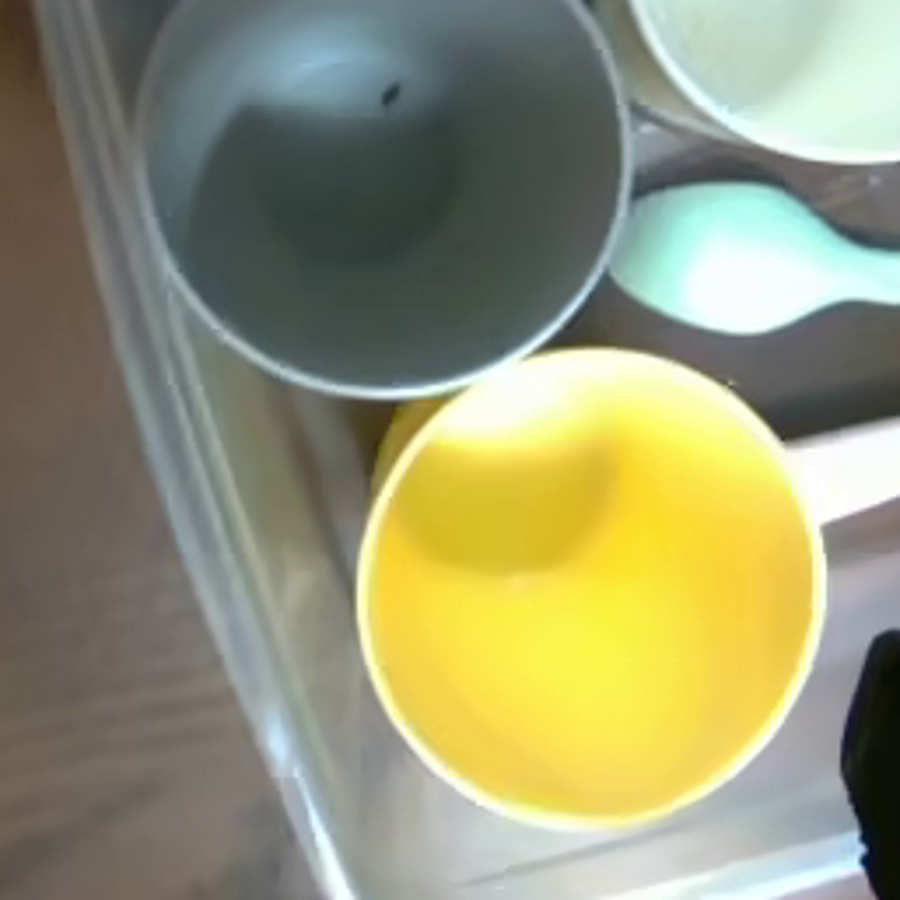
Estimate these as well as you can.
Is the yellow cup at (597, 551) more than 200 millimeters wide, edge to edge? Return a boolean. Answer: False
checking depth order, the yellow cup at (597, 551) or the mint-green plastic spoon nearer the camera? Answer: In this photo, of the yellow cup at (597, 551) and the mint-green plastic spoon, the one closer to the camera is the yellow cup.
